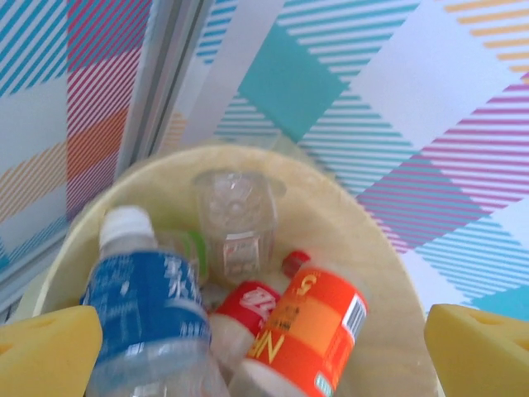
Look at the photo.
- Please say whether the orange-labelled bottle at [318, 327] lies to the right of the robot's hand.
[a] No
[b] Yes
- b
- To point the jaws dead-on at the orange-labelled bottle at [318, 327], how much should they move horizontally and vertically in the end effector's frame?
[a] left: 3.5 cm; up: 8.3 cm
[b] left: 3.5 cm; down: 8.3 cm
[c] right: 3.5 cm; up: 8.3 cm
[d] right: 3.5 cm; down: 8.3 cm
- d
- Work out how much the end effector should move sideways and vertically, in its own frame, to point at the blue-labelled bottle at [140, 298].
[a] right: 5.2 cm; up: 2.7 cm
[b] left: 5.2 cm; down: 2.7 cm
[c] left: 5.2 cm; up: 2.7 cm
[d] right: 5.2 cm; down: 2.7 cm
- b
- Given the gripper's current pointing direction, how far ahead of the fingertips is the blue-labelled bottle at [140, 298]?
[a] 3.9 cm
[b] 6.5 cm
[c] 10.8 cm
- a
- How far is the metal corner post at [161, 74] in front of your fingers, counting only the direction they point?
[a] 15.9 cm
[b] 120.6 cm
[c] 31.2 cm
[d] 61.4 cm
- c
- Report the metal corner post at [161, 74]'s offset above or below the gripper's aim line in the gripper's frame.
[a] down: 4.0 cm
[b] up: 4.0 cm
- b
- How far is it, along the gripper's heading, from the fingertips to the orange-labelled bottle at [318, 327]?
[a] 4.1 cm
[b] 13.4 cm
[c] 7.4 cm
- c
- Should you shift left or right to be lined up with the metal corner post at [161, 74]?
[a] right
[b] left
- b
